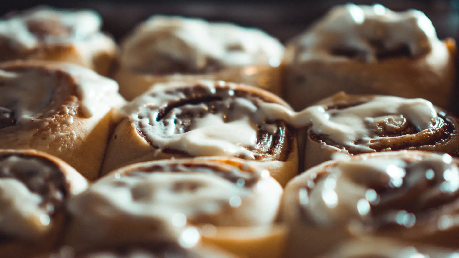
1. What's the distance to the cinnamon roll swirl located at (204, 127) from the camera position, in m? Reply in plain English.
The cinnamon roll swirl located at (204, 127) appears at a camera distance of 0.206 m.
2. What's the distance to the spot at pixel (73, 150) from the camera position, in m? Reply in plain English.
The spot at pixel (73, 150) appears at a camera distance of 0.206 m.
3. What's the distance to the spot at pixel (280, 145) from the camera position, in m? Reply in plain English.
The spot at pixel (280, 145) appears at a camera distance of 0.206 m.
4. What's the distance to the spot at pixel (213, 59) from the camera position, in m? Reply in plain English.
The spot at pixel (213, 59) appears at a camera distance of 0.272 m.
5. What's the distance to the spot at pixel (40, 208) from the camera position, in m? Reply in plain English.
The spot at pixel (40, 208) appears at a camera distance of 0.166 m.
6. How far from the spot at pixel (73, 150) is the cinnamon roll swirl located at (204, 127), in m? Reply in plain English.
The distance of the cinnamon roll swirl located at (204, 127) from the spot at pixel (73, 150) is about 0.052 m.
